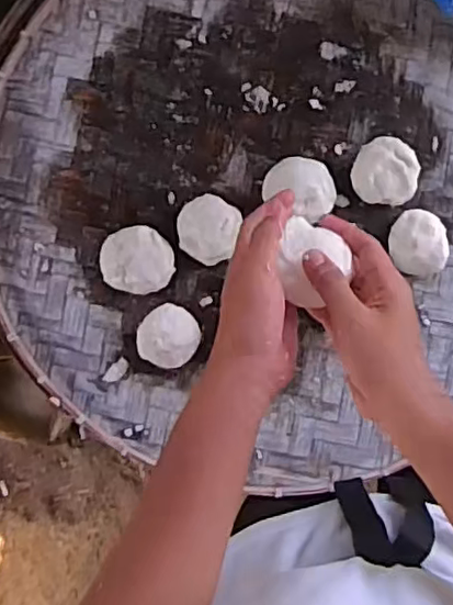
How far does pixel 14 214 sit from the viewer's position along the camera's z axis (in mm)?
823

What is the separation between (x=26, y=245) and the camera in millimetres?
823

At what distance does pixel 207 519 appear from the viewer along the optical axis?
455mm

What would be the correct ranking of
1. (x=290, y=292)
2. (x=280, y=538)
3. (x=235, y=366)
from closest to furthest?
(x=235, y=366) < (x=290, y=292) < (x=280, y=538)

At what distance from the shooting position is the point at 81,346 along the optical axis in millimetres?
815

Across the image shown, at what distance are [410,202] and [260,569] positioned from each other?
1.444 ft

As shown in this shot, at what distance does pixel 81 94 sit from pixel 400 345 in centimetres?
55.2

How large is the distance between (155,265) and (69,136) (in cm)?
20.1

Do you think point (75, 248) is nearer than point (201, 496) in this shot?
No

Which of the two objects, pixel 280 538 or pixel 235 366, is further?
pixel 280 538

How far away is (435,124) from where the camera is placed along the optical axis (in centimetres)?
76.8

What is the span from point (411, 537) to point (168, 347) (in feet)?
1.102

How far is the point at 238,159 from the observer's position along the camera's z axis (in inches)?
30.87

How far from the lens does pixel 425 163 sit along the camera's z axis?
30.33 inches

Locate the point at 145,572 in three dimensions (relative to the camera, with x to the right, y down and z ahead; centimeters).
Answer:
(-5.0, 17.1, 44.0)

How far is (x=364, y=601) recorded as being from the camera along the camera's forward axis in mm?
417

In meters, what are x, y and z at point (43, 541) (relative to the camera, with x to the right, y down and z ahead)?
(-0.372, 0.489, 1.435)

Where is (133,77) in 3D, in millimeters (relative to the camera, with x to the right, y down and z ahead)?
(-115, -281, 811)

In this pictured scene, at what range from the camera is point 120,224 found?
0.806 m

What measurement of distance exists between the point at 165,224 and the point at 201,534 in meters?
0.429

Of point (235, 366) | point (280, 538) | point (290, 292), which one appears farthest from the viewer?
point (280, 538)

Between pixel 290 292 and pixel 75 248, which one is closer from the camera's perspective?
pixel 290 292

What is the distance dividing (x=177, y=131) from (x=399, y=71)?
284 mm
